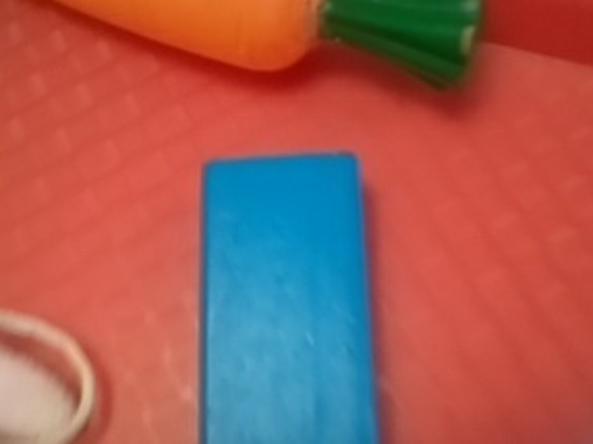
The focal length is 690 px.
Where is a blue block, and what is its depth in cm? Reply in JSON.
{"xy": [289, 420], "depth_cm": 11.5}
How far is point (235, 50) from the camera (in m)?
0.136
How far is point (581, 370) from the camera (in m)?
0.129
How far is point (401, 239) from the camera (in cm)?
13.7
